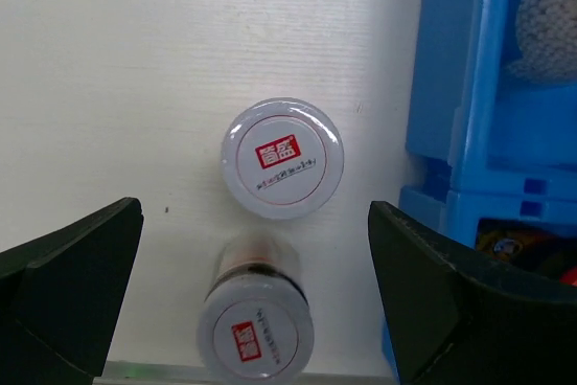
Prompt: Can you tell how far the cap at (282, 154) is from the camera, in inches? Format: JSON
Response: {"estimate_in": 7.9}

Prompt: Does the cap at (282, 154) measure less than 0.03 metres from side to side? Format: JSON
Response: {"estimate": false}

